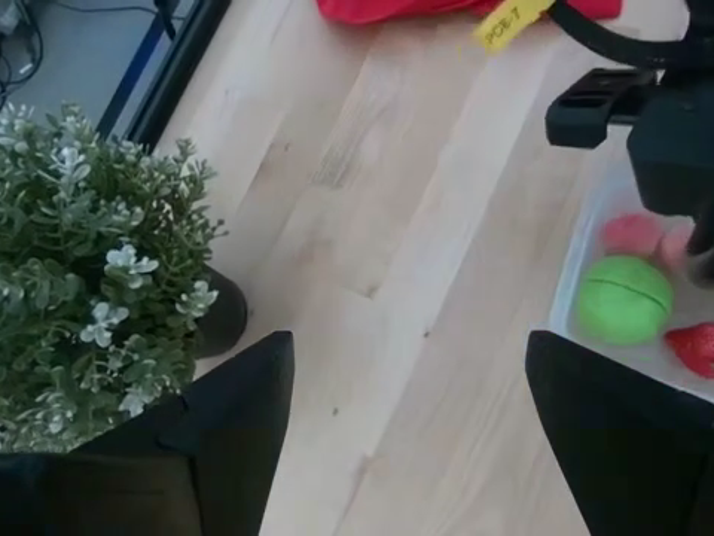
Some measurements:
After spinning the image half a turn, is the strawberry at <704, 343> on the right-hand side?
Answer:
no
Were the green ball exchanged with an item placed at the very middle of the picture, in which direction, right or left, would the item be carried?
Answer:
right
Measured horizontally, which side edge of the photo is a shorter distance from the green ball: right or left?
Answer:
right
